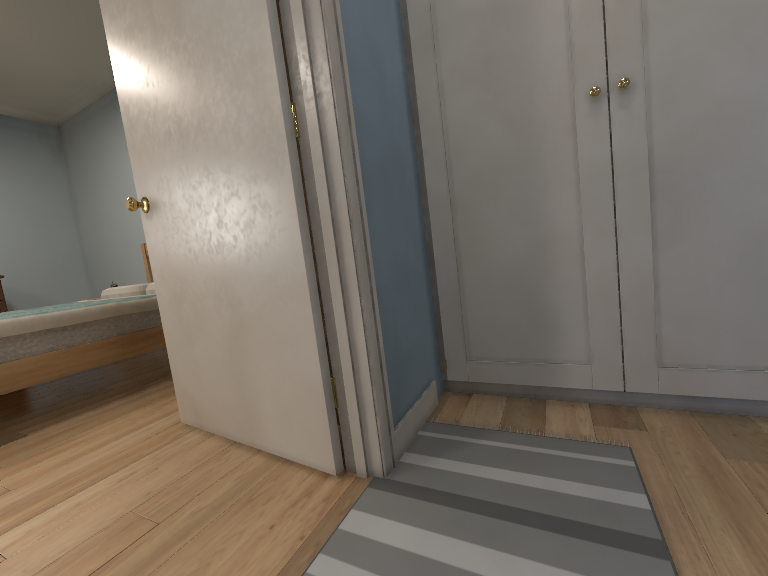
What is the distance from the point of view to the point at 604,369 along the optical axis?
1.14 meters

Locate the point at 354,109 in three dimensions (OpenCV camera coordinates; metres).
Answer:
(-0.083, -0.504, 0.935)

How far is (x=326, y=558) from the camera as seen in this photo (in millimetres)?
707

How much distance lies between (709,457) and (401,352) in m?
0.86

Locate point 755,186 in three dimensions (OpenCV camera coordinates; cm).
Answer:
(103.4, -28.2, 92.1)

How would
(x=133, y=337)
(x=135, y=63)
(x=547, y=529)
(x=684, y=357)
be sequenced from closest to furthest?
(x=547, y=529) → (x=684, y=357) → (x=135, y=63) → (x=133, y=337)

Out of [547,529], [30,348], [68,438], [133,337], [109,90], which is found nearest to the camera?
[547,529]

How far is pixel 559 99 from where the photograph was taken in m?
1.09

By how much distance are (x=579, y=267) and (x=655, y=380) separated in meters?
0.43

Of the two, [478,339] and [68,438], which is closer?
[478,339]

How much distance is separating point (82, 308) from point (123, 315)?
0.700 feet

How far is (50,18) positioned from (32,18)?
11.1 centimetres

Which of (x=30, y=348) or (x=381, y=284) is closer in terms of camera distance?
(x=381, y=284)

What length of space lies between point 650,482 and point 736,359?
51.3 centimetres

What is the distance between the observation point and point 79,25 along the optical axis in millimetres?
2446

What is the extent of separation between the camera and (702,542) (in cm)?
64.6

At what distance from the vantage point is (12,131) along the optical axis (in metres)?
3.53

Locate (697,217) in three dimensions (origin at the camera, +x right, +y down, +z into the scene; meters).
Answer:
(0.932, -0.210, 0.984)

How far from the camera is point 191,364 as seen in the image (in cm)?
133.2

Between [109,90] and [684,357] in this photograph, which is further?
[109,90]

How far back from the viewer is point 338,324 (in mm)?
919

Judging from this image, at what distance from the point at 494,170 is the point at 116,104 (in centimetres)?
394.4

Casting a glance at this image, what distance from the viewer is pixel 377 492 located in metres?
0.89
